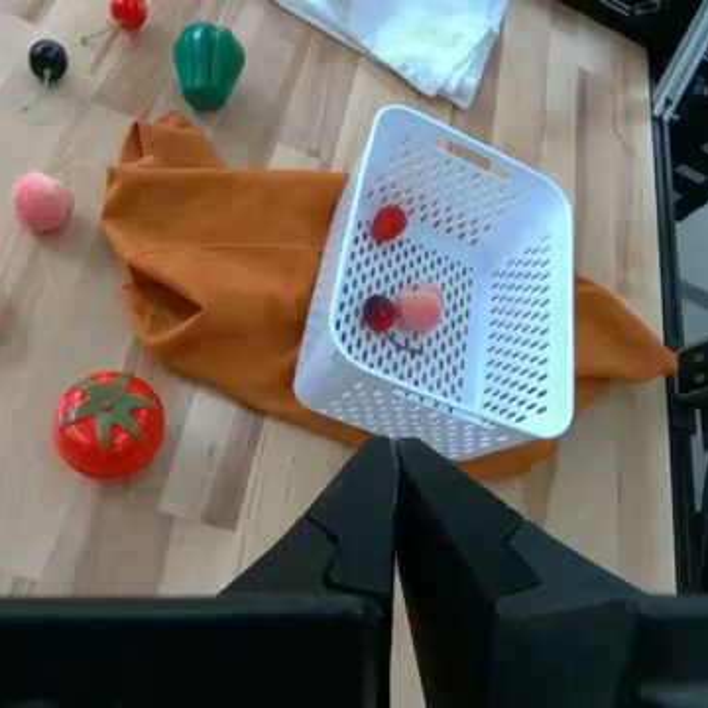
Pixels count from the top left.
Would you need to subtract from the white basket at <506, 227>'s x-coordinate to reach the centre's x?
[A] yes [B] no
[A]
Would a line sliding down from the top of the photo reach the green pepper at <209, 56> before the red tomato at <109, 415>?
[A] yes [B] no
[A]
Suppose a hand presses on the camera-view right side of the red tomato at <109, 415> and shoves it sideways; will the red tomato at <109, 415> go toward the gripper or away from the gripper?
[A] away from the gripper [B] toward the gripper
[A]
If paint floods the photo upward from the bottom, does the green pepper at <209, 56> stay clear of it longer than the red tomato at <109, 415>?
[A] no [B] yes
[B]
